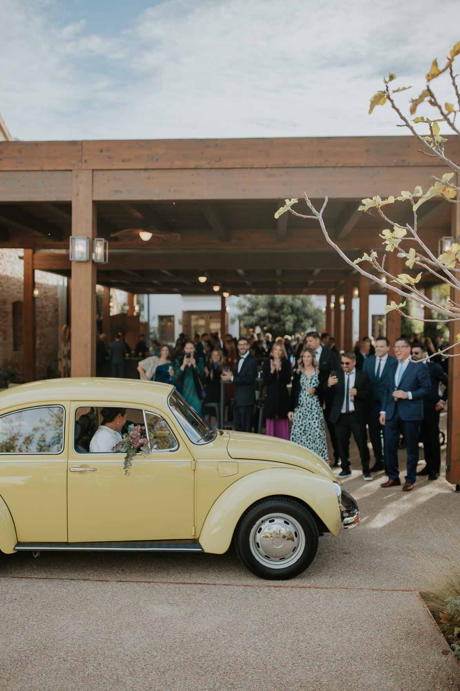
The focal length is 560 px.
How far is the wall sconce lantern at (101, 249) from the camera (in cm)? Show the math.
Edges: (100, 238), (99, 263)
Real size ≈ 34.1 cm
Size in the image = sqrt((100 - 99)^2 + (263 - 238)^2) = 25 px
Distance = focal length * real size / size in the image = 560 * 34.1 / 25 = 763.8 cm
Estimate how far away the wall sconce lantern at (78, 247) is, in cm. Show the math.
Edges: (79, 236), (79, 262)
Real size ≈ 34.1 cm
Size in the image = 262 - 236 = 26 px
Distance = focal length * real size / size in the image = 560 * 34.1 / 26 = 734.5 cm
